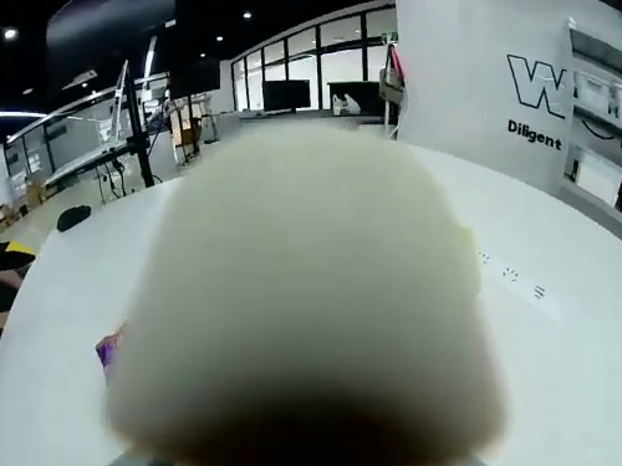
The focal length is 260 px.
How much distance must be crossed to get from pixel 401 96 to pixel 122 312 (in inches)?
100.26

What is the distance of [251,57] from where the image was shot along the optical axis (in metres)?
4.758

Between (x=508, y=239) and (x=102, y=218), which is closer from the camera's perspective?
(x=508, y=239)

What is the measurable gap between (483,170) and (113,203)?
3.274ft

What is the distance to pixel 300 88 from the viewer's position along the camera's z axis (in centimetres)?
250.1

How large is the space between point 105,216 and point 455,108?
2.539m

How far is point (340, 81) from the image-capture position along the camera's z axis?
3.118 metres

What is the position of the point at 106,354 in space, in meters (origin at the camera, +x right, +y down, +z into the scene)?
(-0.168, 0.095, 0.148)

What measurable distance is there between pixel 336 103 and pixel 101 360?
237.6 centimetres

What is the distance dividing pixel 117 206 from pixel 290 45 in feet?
15.791

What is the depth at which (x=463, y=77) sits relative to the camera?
1.730 m

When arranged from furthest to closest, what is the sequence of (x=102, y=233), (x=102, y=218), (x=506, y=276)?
(x=102, y=218)
(x=102, y=233)
(x=506, y=276)

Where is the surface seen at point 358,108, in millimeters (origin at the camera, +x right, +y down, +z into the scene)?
(440, -1134, 2159)

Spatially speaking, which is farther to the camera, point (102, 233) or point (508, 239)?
point (102, 233)

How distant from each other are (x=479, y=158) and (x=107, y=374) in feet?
8.559

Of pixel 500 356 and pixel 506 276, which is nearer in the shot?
pixel 500 356

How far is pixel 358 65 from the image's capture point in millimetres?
3052

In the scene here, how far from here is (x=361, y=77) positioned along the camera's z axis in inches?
122.09

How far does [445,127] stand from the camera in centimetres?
204.5

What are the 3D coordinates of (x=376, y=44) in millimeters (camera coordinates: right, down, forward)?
(882, -2511, 2707)

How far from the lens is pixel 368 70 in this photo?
297.8 cm

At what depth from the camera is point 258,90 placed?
16.997 feet

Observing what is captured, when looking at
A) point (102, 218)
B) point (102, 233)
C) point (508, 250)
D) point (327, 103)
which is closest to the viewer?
point (508, 250)
